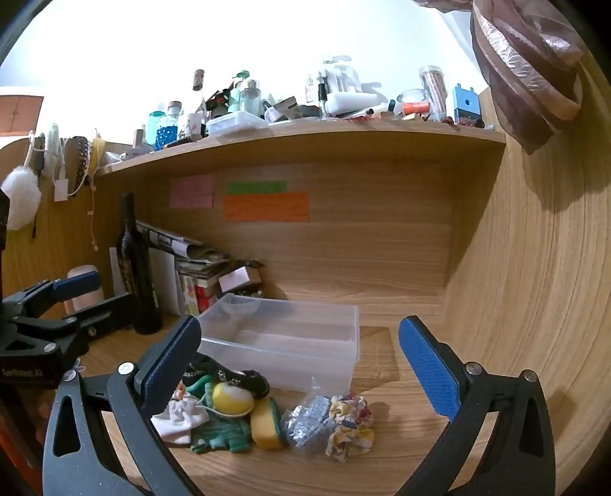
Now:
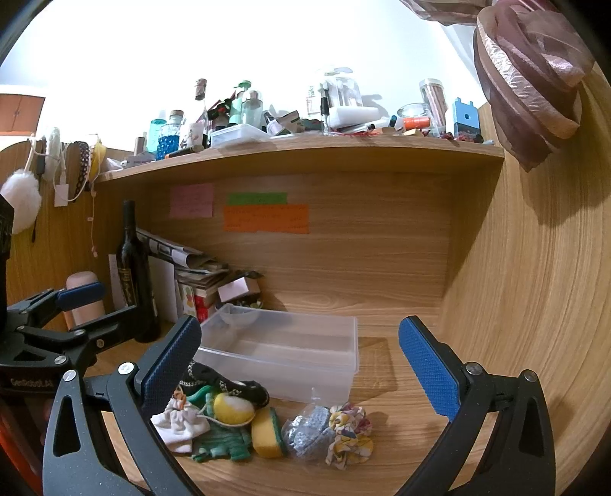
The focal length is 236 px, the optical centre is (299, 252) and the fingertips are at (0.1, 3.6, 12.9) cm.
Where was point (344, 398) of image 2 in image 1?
[345, 388]
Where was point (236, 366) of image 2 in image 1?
[236, 355]
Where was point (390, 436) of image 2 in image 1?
[391, 427]
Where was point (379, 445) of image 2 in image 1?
[381, 436]
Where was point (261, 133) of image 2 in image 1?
[259, 120]
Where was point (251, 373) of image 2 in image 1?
[251, 363]
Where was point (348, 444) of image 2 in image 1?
[349, 435]
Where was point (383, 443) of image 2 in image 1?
[385, 434]
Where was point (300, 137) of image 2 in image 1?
[298, 123]
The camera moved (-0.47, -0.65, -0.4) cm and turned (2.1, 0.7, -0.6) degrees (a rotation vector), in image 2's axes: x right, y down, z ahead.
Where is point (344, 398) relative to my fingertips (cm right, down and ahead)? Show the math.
In image 1: (345, 388)
Lens distortion: too large to triangulate
Depth by eye ~ 27.3 cm
Right of the camera ~ 6.2 cm
Down from the camera ~ 20.0 cm
Offset = (right, down, depth) - fingertips = (6.2, 20.0, 27.3) - (0.1, 3.6, 12.9) = (6.1, 16.4, 14.4) cm
Would the fingertips close on that exact spot? no
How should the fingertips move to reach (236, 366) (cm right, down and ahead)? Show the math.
In image 1: (236, 355)
Lens distortion: too large to triangulate
Depth by eye ~ 29.3 cm
Right of the camera ~ -8.7 cm
Down from the camera ~ 15.9 cm
Offset = (right, down, depth) - fingertips = (-8.7, 15.9, 29.3) - (0.1, 3.6, 12.9) = (-8.8, 12.3, 16.4) cm
Would the fingertips close on that exact spot? no
